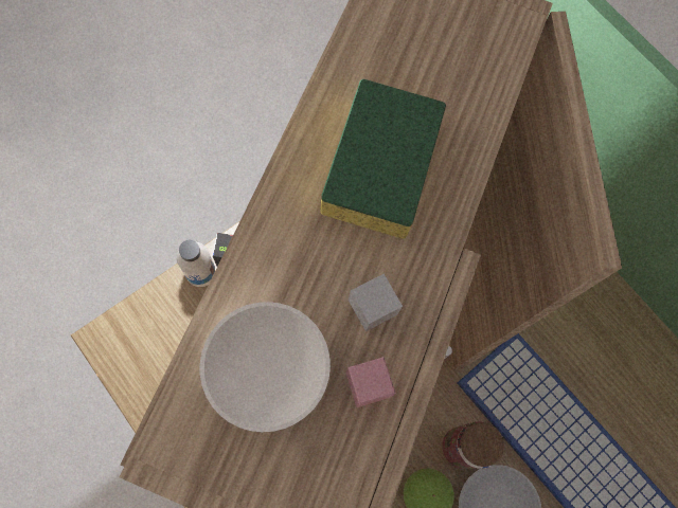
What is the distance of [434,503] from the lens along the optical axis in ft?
3.001

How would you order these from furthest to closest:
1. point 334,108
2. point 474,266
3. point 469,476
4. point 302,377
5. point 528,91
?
point 469,476, point 528,91, point 334,108, point 474,266, point 302,377

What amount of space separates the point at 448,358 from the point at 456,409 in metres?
0.080

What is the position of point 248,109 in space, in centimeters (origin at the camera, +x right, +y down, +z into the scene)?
(-27.0, -43.1, 194.7)

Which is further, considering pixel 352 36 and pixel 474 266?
pixel 352 36

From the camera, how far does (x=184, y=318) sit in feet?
3.427

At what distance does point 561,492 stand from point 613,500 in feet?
0.257

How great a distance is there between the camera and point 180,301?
1.053 m

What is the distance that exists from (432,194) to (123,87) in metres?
1.654

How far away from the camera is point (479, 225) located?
0.851 metres

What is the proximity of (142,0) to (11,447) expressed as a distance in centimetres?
135.9

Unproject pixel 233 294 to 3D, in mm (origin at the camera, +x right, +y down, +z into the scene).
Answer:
(-80, 31, 493)

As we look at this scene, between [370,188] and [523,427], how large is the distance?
65.6cm

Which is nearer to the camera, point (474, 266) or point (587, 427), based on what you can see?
point (474, 266)

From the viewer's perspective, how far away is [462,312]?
3.153ft

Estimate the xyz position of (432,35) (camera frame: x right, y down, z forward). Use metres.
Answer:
(0.083, -0.193, 0.576)

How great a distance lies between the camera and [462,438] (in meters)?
0.886

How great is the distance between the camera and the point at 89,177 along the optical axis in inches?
72.92

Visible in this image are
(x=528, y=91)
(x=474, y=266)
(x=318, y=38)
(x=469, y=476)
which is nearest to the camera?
(x=474, y=266)

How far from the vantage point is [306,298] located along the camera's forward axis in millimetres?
495

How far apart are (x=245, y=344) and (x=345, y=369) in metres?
0.076

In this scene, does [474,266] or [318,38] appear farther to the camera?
[318,38]

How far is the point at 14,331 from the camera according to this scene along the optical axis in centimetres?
170.5
